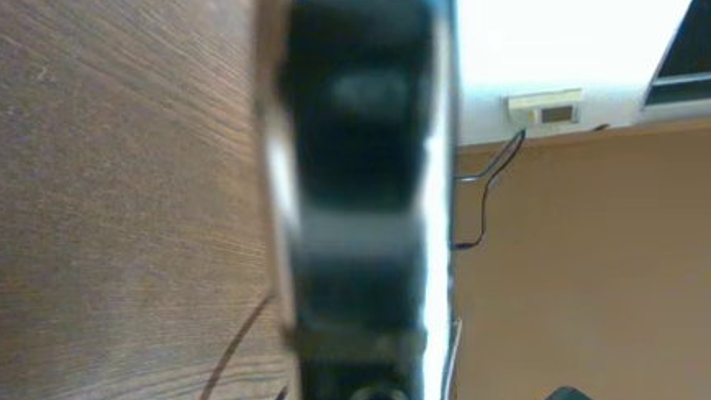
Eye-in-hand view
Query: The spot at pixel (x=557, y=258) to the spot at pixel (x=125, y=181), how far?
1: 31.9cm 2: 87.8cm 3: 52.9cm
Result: 2
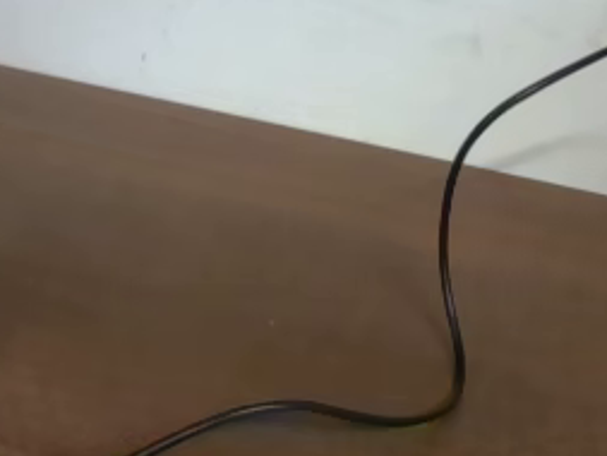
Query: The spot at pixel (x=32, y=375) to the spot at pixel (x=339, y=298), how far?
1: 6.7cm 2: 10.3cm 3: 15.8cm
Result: 3
